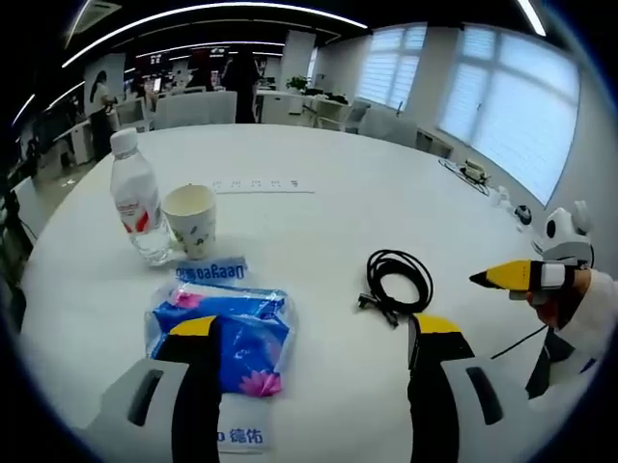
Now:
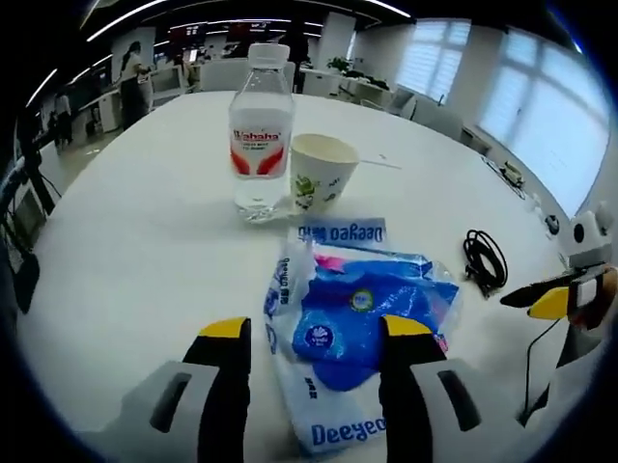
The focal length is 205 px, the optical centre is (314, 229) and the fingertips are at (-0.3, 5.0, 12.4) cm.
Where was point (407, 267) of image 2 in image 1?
[257, 304]
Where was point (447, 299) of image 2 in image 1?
[279, 340]
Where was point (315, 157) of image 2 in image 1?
[171, 214]
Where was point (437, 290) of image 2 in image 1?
[270, 330]
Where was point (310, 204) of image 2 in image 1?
[187, 248]
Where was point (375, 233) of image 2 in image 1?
[236, 271]
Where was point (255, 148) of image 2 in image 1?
[129, 214]
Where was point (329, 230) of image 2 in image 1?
[196, 270]
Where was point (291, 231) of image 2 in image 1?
[170, 273]
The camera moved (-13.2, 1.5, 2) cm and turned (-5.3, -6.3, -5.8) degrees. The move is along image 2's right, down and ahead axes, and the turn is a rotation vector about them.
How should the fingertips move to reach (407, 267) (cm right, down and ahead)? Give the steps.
Match in image 1: (257, 304)
Lens distortion: too large to triangulate
Depth by eye ≈ 16.6 cm
Right of the camera ≈ 8.3 cm
Down from the camera ≈ 3.4 cm
Offset = (right, down, depth) - fingertips = (8.3, 3.4, 16.6) - (-0.3, 5.0, 12.4) = (8.6, -1.6, 4.2) cm
Between the fingers? no
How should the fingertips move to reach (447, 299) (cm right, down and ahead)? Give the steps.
Match in image 1: (279, 340)
Lens distortion: too large to triangulate
Depth by eye ≈ 13.8 cm
Right of the camera ≈ 11.2 cm
Down from the camera ≈ 5.9 cm
Offset = (right, down, depth) - fingertips = (11.2, 5.9, 13.8) - (-0.3, 5.0, 12.4) = (11.5, 0.9, 1.4) cm
Between the fingers? no
